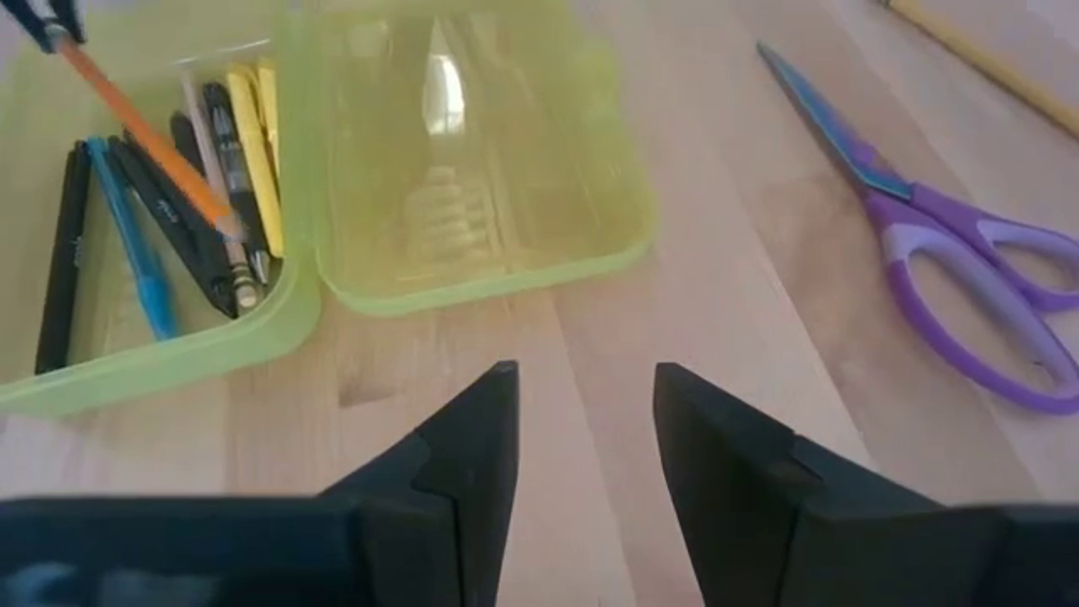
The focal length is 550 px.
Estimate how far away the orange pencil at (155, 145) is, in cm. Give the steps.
Real span: about 13.1 cm
Opposite edges: (47, 30), (243, 239)
Span in pixels = sqrt((243 - 47)^2 + (239 - 30)^2) = 287 px
Depth = focal length * real span / span in pixels = 550 * 13.1 / 287 = 25.1 cm
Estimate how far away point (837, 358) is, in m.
0.208
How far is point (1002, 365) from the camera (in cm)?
20.0
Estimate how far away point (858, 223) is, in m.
0.235
